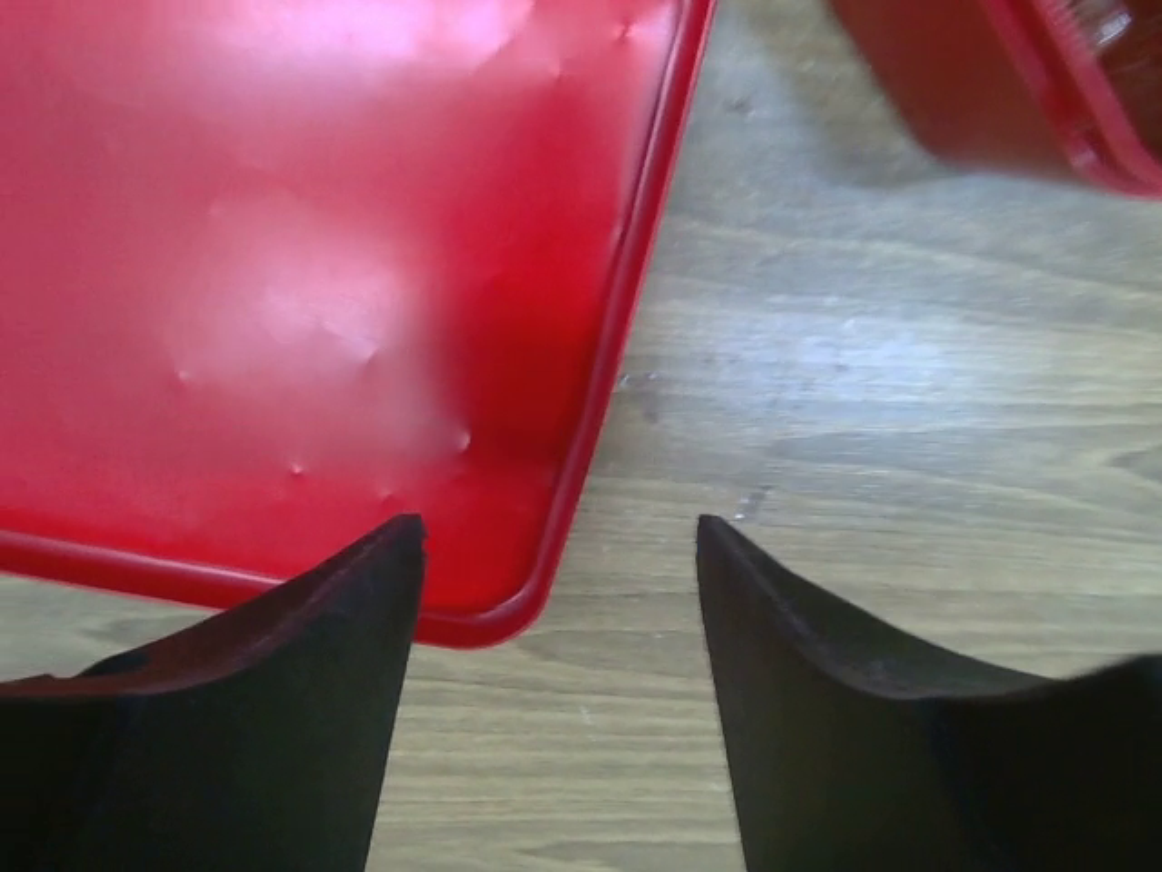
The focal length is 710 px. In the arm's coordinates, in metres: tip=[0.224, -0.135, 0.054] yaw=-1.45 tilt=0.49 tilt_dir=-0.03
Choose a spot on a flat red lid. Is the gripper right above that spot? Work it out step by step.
Flat red lid: pixel (327, 237)
Going straight down, the gripper lands at: (549, 460)
Gap right in the image: about -0.048 m
Gap up in the image: about 0.057 m
Image right, in the arm's axes = (cos(yaw), sin(yaw)) = (cos(-1.45), sin(-1.45)) = (0.121, -0.993)
Image up, in the arm's axes = (-sin(yaw), cos(yaw)) = (0.993, 0.121)
Move = gap right * image right + gap up * image up = -0.048 * (0.121, -0.993) + 0.057 * (0.993, 0.121) = (0.051, 0.055) m
New position = tip + move = (0.224, -0.135) + (0.051, 0.055) = (0.275, -0.080) m
Distance to move = sqrt(0.051^2 + 0.055^2) = 0.075 m
Lined up (within 0.02 m)? 0.075 >= 0.02, so no
